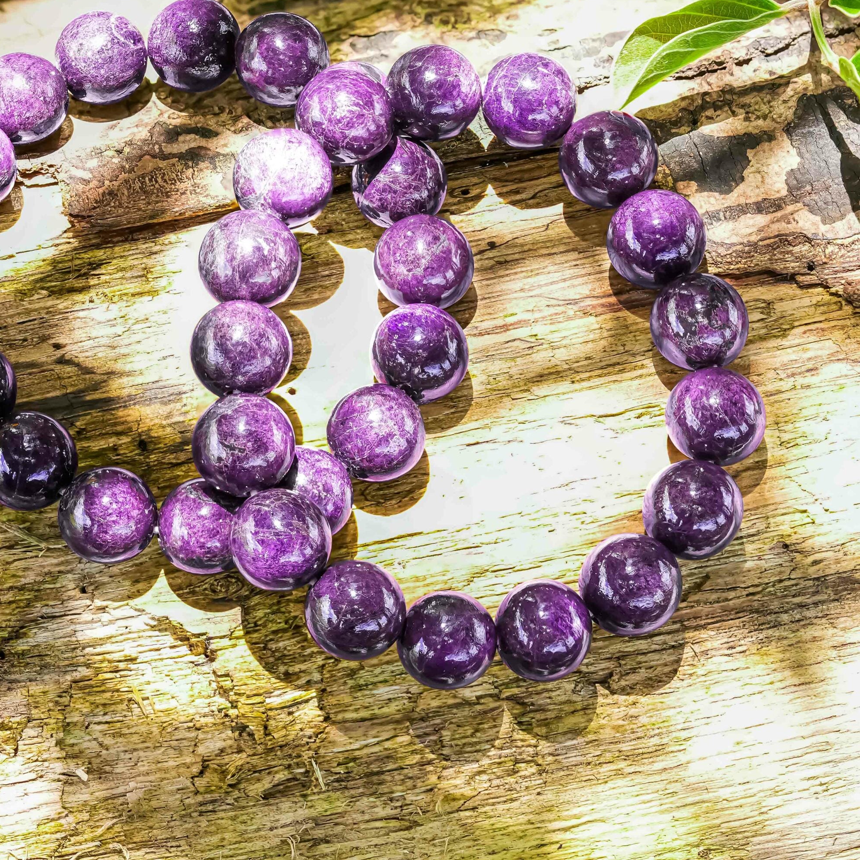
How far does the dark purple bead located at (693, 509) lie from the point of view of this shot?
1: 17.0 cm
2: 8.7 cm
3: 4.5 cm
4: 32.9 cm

1

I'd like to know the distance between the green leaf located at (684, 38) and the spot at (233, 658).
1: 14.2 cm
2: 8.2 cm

2

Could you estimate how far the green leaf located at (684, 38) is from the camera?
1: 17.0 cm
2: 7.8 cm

1

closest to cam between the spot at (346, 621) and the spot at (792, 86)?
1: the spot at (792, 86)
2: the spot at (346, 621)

2

